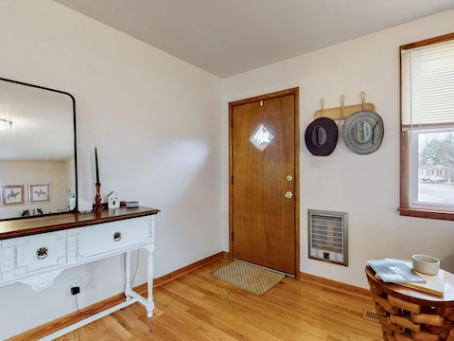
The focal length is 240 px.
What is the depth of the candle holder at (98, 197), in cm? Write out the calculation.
Opposite edges: (98, 182), (97, 211)
Actual size ≈ 23.3 cm
Apparent size = √((98 - 97)² + (211 - 182)²) = 29 px
Depth = focal length · actual size / apparent size = 240 · 23.3 / 29 = 192.8 cm
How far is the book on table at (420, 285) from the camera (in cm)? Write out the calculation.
Opposite edges: (367, 264), (444, 283)
Actual size ≈ 40.4 cm
Apparent size = √((444 - 367)² + (283 - 264)²) = 79 px
Depth = focal length · actual size / apparent size = 240 · 40.4 / 79 = 122.7 cm
